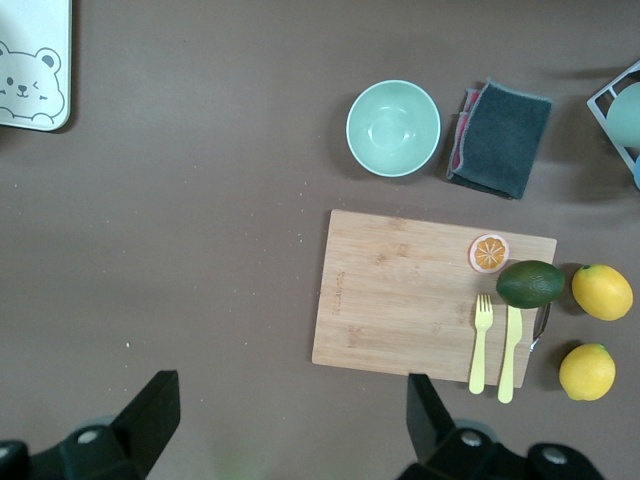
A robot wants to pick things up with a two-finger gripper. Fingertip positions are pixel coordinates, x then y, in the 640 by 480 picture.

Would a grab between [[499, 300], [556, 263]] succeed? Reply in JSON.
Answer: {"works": true}

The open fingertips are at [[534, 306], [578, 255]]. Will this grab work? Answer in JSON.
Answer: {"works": false, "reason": "slips"}

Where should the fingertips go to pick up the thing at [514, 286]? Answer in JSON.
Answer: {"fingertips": [[507, 310], [544, 255]]}

